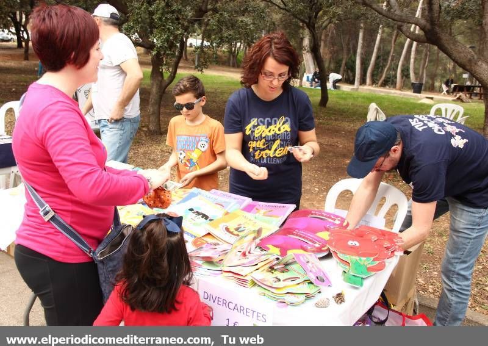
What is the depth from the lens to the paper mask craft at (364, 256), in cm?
180.2
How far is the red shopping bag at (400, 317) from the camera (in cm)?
218.2
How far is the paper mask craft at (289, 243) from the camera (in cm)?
190.6
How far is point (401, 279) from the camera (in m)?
2.322
